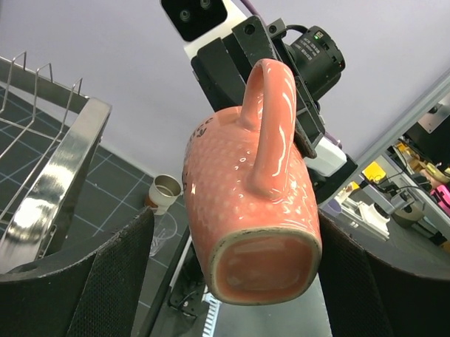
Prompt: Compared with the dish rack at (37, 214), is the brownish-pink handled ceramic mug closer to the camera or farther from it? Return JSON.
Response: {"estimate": "closer"}

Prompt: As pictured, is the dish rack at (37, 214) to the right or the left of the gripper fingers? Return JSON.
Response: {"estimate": "left"}

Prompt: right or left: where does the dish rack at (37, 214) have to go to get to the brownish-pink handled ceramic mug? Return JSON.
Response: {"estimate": "right"}

